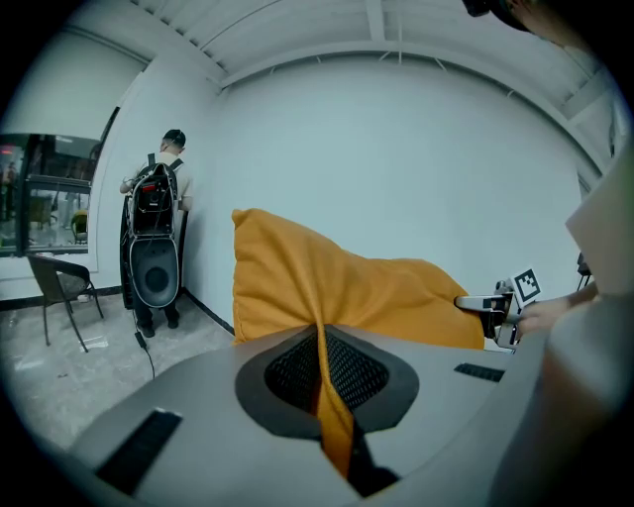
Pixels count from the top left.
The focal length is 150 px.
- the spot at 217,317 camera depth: 1.100 m.
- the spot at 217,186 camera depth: 1.101 m.
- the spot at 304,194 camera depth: 0.868 m.
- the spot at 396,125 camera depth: 0.691 m.
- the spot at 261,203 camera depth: 0.959 m.
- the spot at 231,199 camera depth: 1.041 m.
